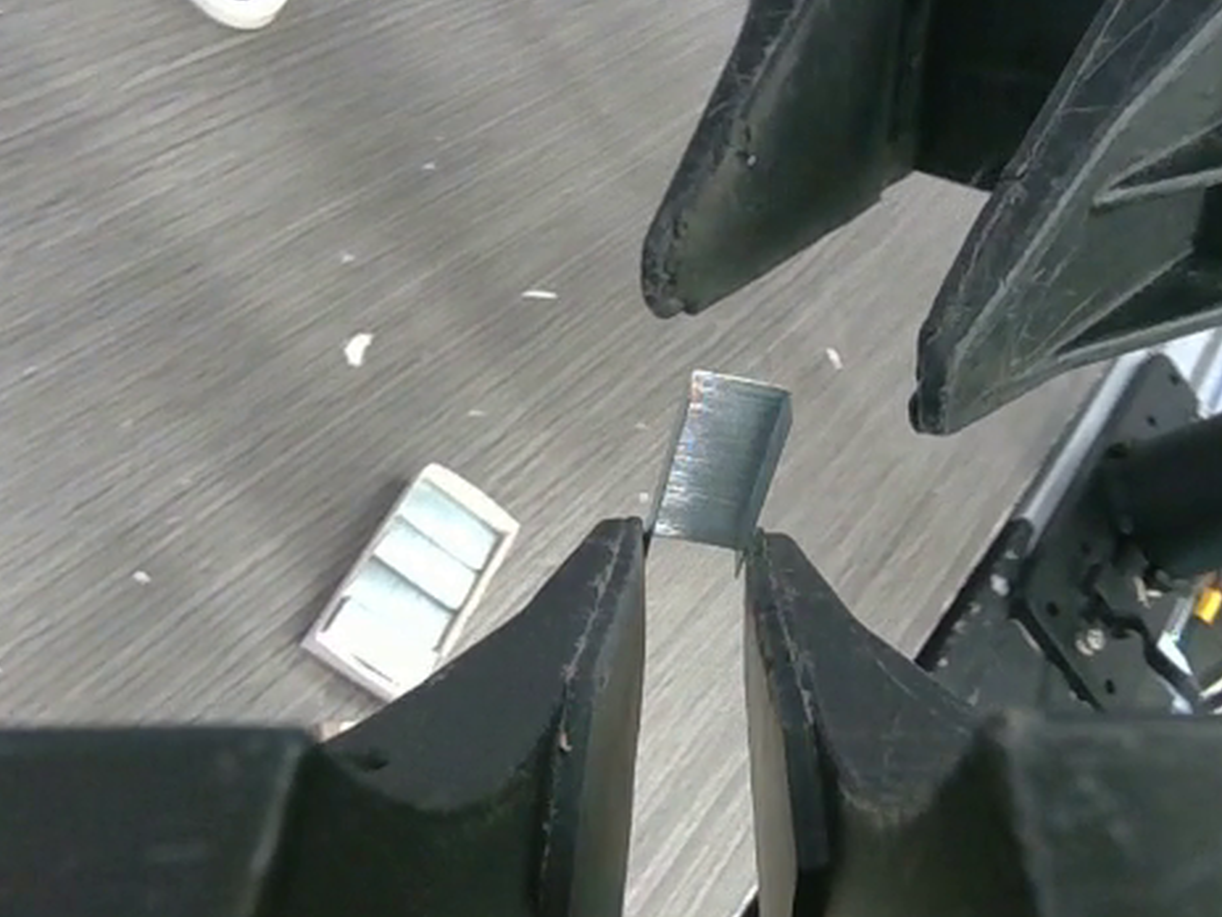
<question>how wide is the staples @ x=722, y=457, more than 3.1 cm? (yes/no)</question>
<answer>no</answer>
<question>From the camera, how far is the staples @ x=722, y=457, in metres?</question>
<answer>0.138 m</answer>
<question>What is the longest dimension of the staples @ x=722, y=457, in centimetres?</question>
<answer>2.1 cm</answer>
